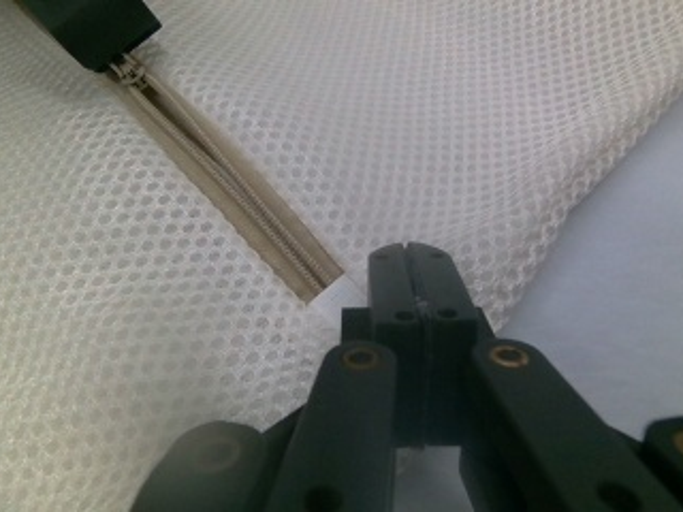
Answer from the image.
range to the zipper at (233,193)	11 centimeters.
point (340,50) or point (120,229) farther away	Point (340,50).
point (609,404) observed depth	11 centimeters.
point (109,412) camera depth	9 centimeters.
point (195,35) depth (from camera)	15 centimeters.
